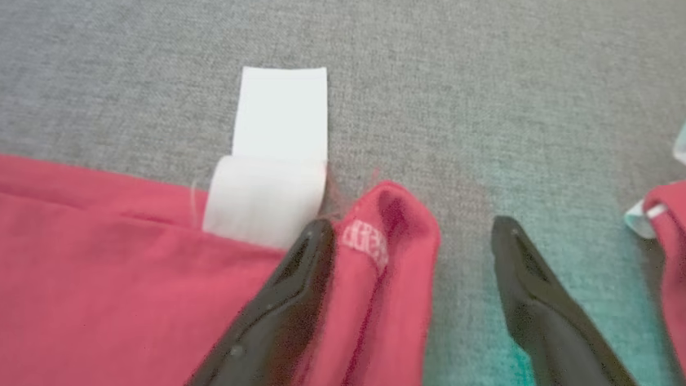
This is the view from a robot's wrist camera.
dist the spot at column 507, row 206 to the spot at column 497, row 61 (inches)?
Looks like 2.3 in.
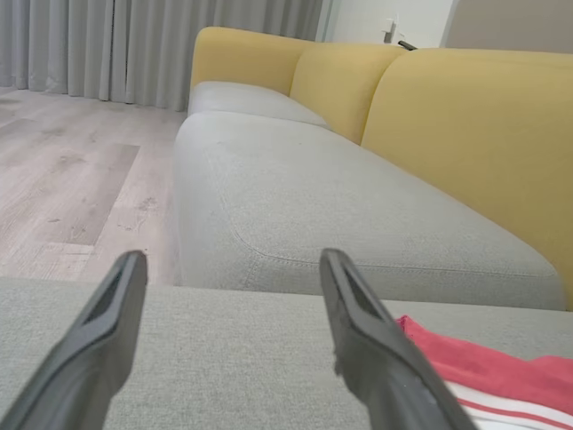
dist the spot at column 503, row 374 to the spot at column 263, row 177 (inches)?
Looks like 22.6 in.
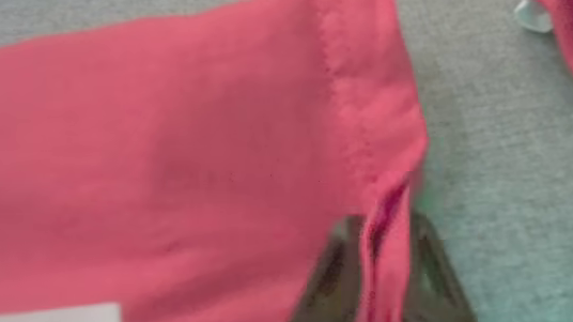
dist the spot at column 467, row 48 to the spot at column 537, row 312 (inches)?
Looks like 2.7 in.
